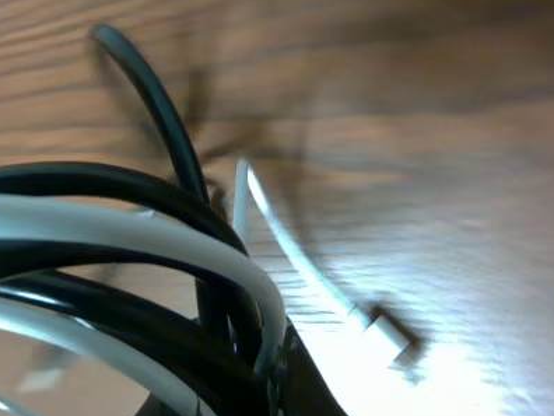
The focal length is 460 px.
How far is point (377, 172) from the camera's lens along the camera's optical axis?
0.168 metres

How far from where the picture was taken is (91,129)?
204 millimetres

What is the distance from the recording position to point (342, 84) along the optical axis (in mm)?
166

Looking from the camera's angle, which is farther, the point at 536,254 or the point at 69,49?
the point at 69,49

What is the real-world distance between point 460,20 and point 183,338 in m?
0.133

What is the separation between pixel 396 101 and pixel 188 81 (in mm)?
83

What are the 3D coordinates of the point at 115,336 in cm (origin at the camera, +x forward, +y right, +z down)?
(7.3, -2.7, 2.1)

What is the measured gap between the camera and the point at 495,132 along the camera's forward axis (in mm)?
154

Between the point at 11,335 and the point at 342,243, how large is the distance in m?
0.203

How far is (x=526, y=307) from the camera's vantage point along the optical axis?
6.38 inches

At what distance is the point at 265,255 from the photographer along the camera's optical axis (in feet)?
0.621

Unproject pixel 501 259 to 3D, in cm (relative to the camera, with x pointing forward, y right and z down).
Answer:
(16.1, 7.5, 1.7)

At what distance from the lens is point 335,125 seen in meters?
0.170

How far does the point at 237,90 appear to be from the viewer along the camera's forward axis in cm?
17.8

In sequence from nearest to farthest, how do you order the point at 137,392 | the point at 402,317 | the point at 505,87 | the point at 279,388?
the point at 279,388 < the point at 505,87 < the point at 402,317 < the point at 137,392

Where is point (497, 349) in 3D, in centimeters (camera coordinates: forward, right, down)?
(16.8, 7.7, 5.0)

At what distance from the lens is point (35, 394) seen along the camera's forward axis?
255 mm

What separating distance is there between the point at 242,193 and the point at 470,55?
94 millimetres

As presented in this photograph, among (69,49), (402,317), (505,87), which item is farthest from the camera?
(69,49)

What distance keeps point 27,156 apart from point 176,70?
3.89 inches

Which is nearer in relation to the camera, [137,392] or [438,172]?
[438,172]

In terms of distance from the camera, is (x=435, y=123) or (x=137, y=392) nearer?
(x=435, y=123)

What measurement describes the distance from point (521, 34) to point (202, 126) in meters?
0.115
